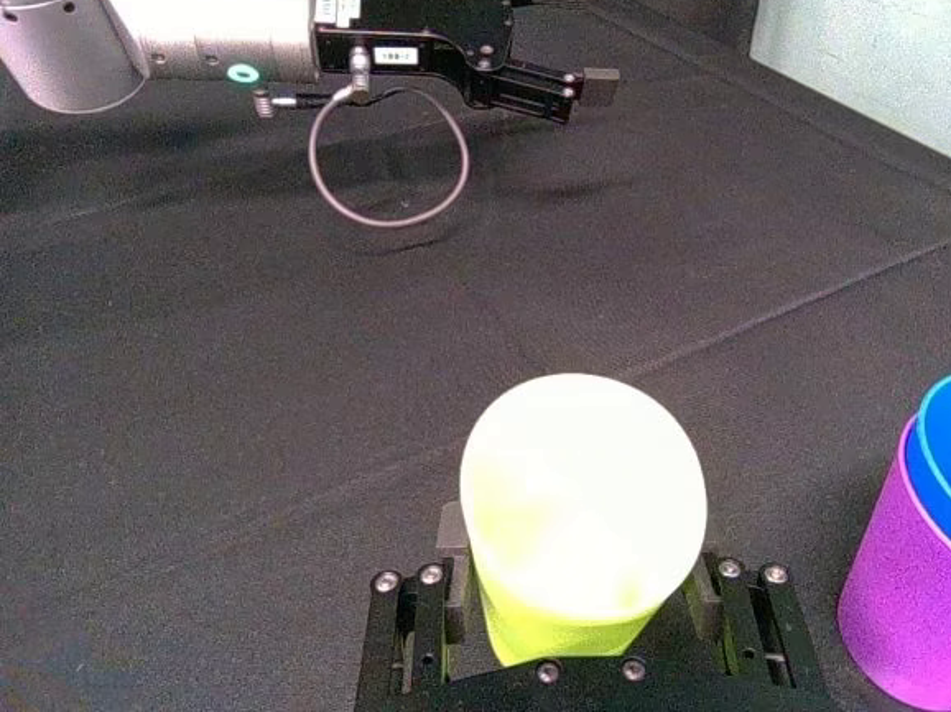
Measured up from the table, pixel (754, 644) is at 9 cm.
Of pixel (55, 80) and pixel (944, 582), pixel (55, 80) is higher.
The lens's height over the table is 22 cm.
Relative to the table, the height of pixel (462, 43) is 10 cm.
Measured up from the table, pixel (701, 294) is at 0 cm.
